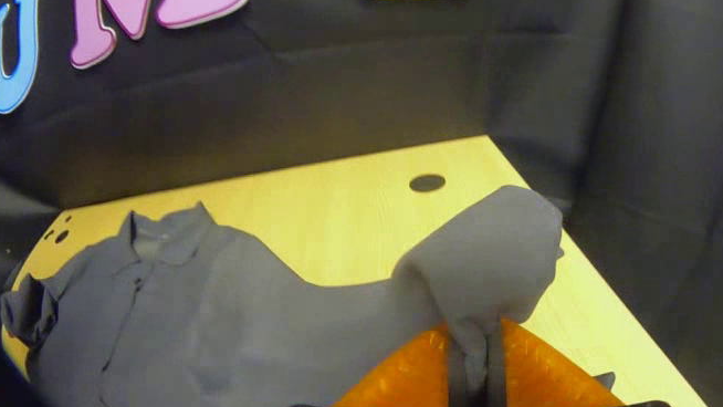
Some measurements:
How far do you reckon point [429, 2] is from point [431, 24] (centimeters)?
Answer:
3.9
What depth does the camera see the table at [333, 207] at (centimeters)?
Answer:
51.0
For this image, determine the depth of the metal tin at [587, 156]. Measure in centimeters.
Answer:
not in the image
